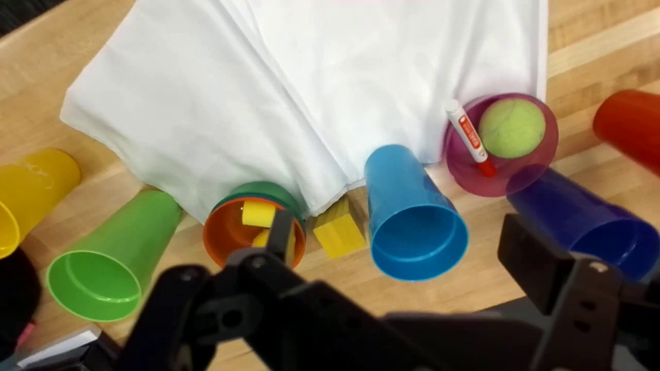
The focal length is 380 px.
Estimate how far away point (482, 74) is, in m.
0.426
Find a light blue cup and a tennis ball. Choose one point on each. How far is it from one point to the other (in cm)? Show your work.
Light blue cup: at (399, 181), depth ≈ 37.1 cm
Tennis ball: at (512, 128), depth ≈ 38.2 cm
Gap across the image ≈ 12.7 cm
Depth gap = 38.2 - 37.1 = 1.1 cm
Distance = √(gap across the image² + depth gap²) = √(12.7² + 1.1²) = 12.7 cm
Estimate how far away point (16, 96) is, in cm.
43.2
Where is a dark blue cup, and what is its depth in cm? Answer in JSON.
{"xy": [562, 206], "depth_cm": 38.0}
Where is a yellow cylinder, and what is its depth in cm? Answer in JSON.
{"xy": [258, 214], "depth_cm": 44.5}
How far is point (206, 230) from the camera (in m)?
0.451
